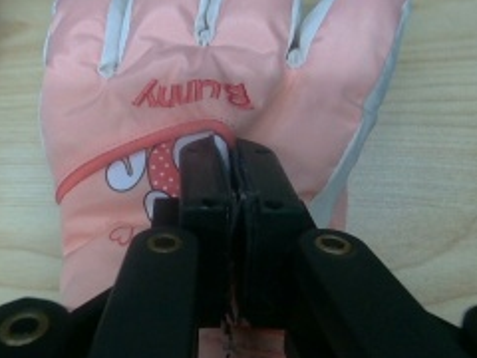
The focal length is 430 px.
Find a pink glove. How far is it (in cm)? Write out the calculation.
Location: (187, 54)
Edge pixels: (42, 128), (387, 85)
Apparent span = √((387 − 42)² + (128 − 85)²) = 348 px
Actual span ≈ 11.1 cm
Depth = focal length × actual span ÷ apparent span = 430 × 11.1 ÷ 348 = 13.7 cm
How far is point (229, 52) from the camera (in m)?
0.131
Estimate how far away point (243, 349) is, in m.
0.091
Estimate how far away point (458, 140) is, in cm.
16.4
